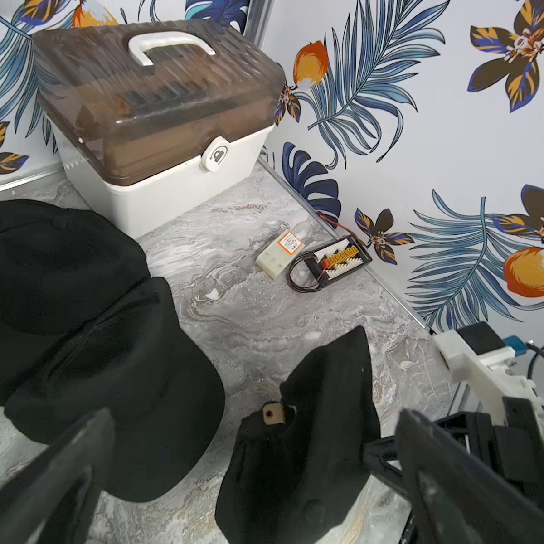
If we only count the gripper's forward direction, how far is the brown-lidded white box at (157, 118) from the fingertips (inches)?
13.0 in
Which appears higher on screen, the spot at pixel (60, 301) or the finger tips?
The spot at pixel (60, 301)
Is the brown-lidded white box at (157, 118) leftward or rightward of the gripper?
Left
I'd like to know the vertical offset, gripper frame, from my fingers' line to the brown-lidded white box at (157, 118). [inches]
2.5 in up
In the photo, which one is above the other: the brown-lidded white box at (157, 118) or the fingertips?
The brown-lidded white box at (157, 118)
